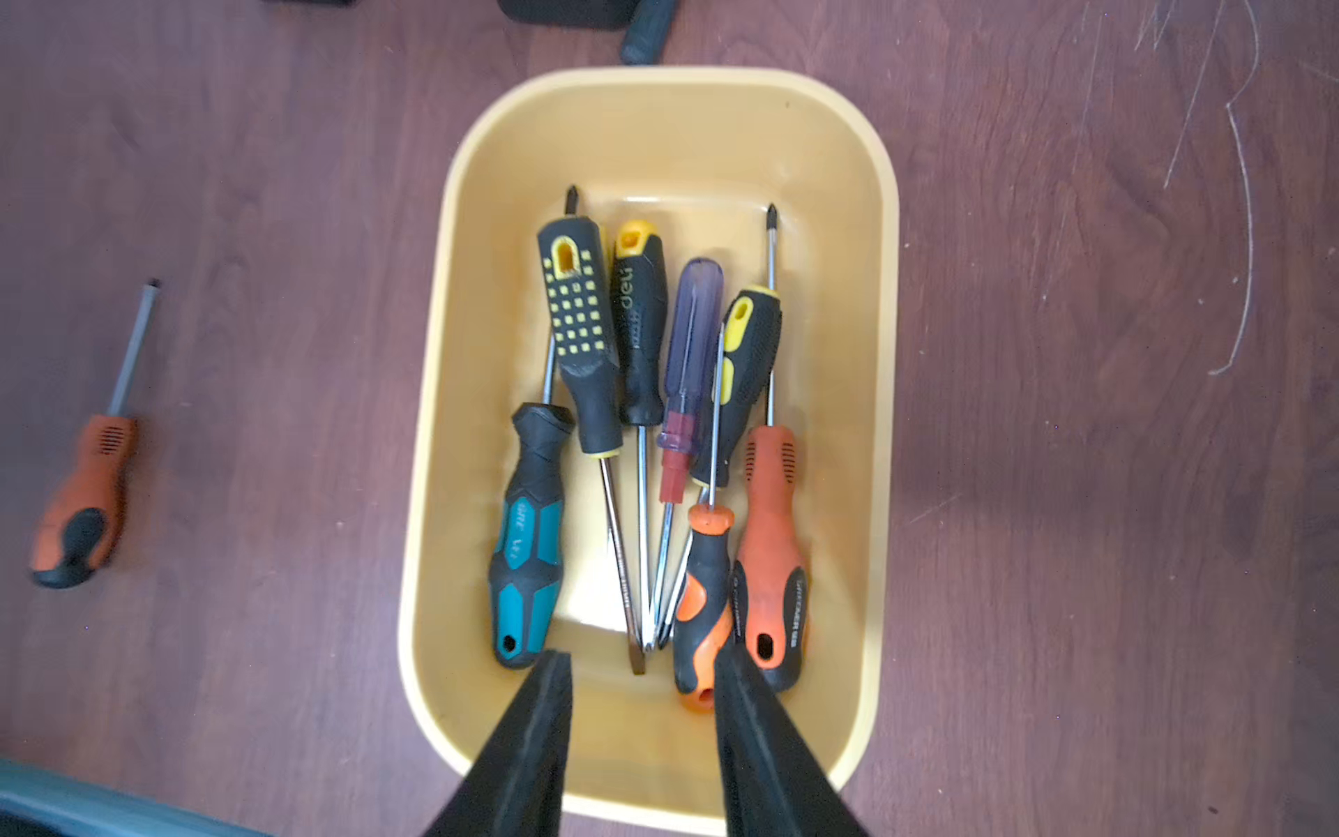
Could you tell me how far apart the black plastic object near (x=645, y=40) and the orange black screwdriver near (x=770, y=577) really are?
around 24.6 centimetres
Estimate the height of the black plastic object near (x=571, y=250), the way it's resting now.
around 5.4 centimetres
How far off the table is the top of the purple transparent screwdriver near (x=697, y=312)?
around 2.3 centimetres
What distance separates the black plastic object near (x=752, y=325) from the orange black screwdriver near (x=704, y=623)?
around 11.7 centimetres
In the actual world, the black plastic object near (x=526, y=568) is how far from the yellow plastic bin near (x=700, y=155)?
around 18.2 centimetres
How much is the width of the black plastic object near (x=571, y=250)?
around 2.3 centimetres
